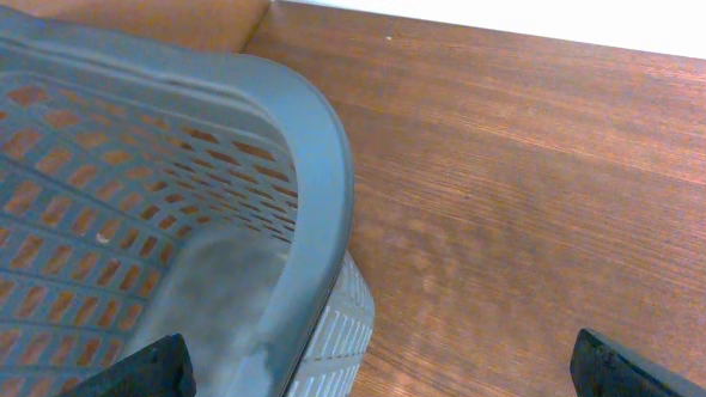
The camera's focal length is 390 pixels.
How far is the grey perforated plastic basket at <165, 139> beyond where the jaws currently end, along the gripper axis?
(A) 169 mm
(B) 114 mm
A
How far sideways must you move the gripper to be aligned with the grey perforated plastic basket at <165, 139>?
(A) right 138 mm
(B) left 138 mm
B
How far above or below the gripper's pointing line does the grey perforated plastic basket at <165, 139> sit in the in-hand camera? Roughly is fine.
up 9 mm
